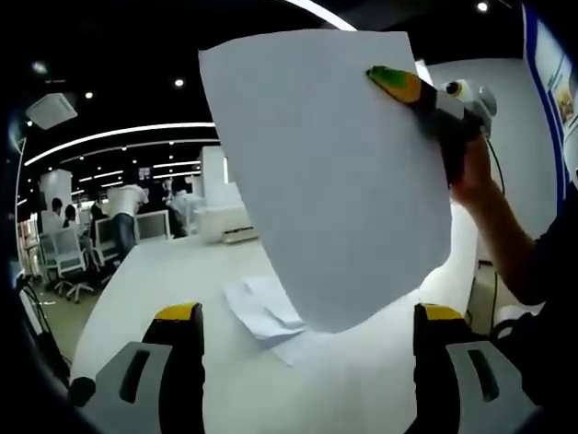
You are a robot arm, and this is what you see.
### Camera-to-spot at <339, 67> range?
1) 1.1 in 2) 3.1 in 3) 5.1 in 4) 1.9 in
3) 5.1 in

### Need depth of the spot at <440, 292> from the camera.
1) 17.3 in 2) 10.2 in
2) 10.2 in

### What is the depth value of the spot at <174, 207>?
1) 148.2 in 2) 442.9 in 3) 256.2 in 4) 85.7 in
4) 85.7 in

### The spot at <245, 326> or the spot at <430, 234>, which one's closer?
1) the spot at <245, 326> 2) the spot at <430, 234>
2) the spot at <430, 234>

